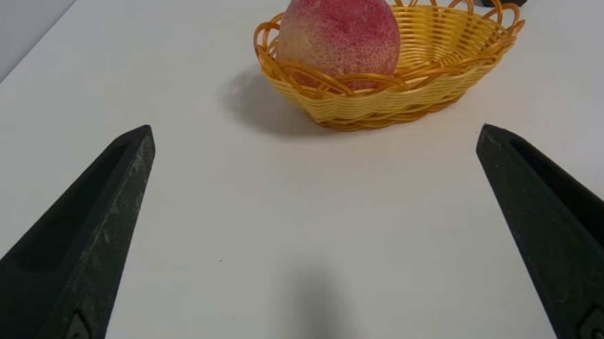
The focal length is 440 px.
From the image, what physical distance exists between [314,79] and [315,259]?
0.106 m

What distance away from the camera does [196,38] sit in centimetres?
40.0

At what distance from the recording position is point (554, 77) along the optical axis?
337mm

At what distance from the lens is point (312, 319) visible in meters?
0.199

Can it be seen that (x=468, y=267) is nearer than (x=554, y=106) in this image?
Yes

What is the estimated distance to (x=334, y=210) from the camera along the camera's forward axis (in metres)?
0.244

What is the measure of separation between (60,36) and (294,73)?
284 mm

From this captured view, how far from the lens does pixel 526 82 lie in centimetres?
33.4

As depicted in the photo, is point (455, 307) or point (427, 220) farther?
point (427, 220)

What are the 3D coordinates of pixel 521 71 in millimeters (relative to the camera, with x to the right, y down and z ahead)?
(168, -76, 345)

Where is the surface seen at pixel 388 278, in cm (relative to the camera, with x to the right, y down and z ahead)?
(4.1, 5.1, 21.3)

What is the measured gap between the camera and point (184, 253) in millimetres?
226

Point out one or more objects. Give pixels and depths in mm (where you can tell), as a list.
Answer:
- peach (339,31): 246 mm
- basket (445,55)

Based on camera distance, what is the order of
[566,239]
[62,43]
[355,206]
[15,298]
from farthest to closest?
1. [62,43]
2. [355,206]
3. [566,239]
4. [15,298]

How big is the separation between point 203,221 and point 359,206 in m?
0.085

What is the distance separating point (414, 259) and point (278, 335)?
0.248 feet

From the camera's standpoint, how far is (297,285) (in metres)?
0.212

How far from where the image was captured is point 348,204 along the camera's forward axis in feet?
0.812
